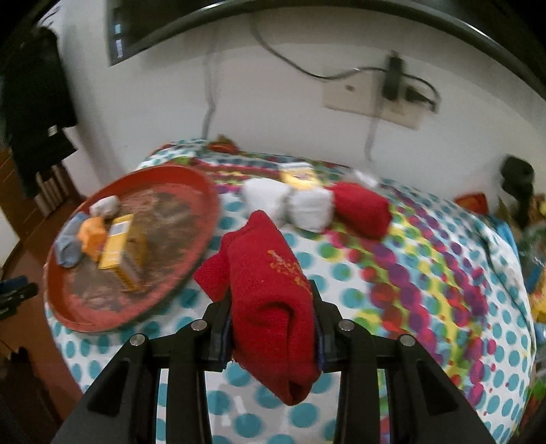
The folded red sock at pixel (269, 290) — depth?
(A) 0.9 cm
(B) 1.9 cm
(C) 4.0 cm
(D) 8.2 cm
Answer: D
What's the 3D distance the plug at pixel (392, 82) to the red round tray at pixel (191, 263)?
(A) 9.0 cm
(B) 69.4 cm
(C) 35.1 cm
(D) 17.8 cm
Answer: C
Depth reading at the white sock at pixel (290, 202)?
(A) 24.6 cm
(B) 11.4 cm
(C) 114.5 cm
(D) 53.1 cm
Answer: A
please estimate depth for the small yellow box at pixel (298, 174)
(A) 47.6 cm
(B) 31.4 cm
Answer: B
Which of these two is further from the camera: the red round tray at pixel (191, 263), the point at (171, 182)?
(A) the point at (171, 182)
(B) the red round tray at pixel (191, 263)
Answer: A
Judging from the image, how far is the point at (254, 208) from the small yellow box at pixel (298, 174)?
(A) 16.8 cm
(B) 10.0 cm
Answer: B
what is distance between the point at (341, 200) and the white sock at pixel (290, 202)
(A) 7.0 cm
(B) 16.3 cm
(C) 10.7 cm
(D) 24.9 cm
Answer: A
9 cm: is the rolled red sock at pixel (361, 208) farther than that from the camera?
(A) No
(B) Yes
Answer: B
